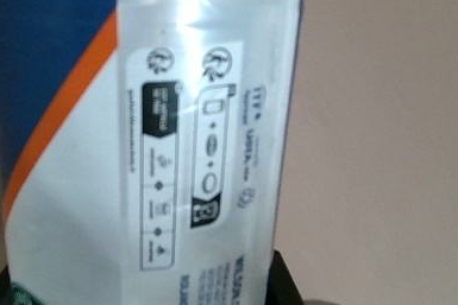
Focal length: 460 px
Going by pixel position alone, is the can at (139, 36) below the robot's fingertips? no
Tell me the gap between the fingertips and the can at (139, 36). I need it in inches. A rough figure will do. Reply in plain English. roughly 4 inches
